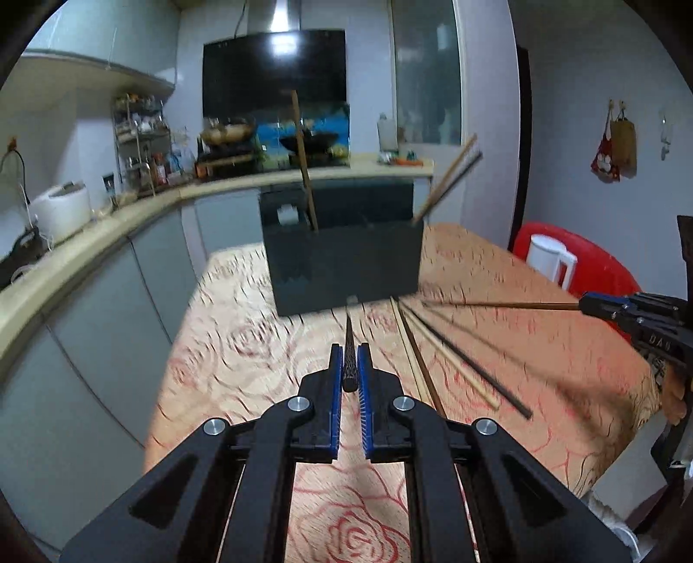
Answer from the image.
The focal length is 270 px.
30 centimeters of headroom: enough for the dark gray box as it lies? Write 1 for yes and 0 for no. 1
